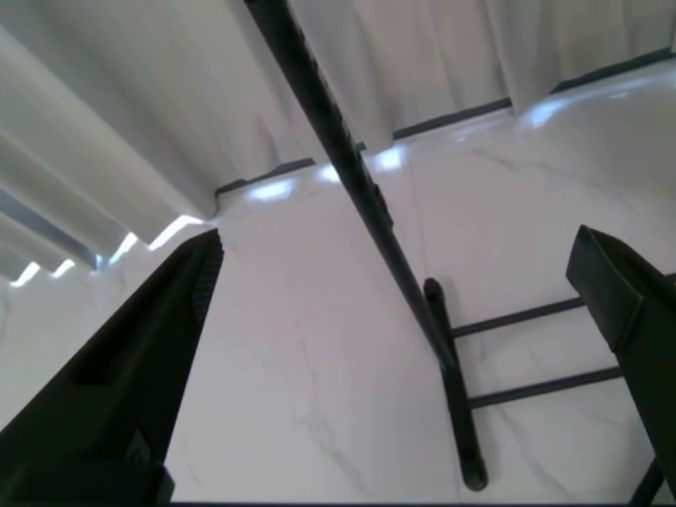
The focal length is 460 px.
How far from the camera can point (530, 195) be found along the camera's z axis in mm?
1027

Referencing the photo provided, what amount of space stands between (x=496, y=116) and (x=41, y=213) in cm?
128.2

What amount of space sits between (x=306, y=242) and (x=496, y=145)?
54.9cm

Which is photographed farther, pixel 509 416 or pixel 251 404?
pixel 251 404

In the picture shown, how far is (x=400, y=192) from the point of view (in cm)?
118.6

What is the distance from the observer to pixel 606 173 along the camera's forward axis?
98.1 centimetres

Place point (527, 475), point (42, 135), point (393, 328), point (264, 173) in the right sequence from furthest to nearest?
point (264, 173) → point (42, 135) → point (393, 328) → point (527, 475)

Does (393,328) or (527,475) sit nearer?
(527,475)

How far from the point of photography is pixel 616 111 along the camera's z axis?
1.062 meters

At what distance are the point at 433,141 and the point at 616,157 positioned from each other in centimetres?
44.8

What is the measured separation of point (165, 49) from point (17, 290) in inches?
39.29

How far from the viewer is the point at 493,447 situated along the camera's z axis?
2.528 feet

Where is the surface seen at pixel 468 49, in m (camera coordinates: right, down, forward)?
(0.326, -0.507, 1.123)

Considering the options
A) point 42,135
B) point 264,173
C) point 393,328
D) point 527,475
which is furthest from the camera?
point 264,173

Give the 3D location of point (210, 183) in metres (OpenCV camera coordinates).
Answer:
(-0.384, -0.212, 1.416)

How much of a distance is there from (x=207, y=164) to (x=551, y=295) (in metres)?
1.005

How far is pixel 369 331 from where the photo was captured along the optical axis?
0.995 meters

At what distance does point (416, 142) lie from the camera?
1.258m

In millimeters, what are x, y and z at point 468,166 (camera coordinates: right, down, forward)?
(331, -219, 1144)

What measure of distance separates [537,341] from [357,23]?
32.56 inches

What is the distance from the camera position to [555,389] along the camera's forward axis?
0.781 meters

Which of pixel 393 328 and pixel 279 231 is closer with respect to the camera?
pixel 393 328

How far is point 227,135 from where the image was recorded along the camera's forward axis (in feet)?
4.332
